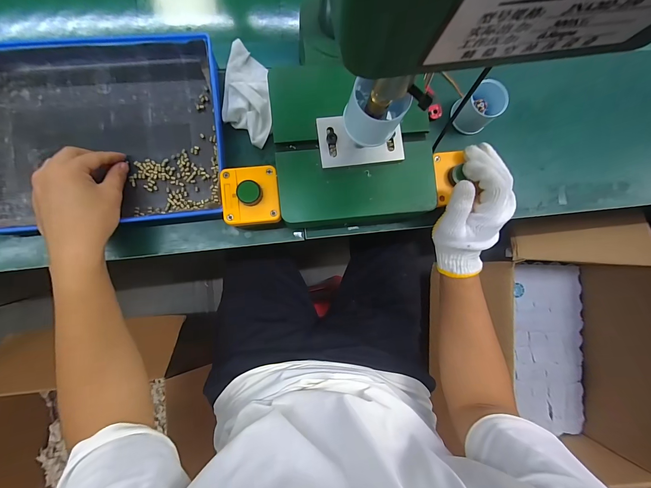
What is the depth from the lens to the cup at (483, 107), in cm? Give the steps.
Edge pixels: (453, 127), (505, 86)
Actual size parallel to the image plane ~ 9.2 cm
Size in the image = sqrt((505 - 453)**2 + (127 - 86)**2) = 66 px
Focal length ~ 290 px
Distance from the camera = focal length * actual size / size in the image = 290 * 9.2 / 66 = 40.4 cm
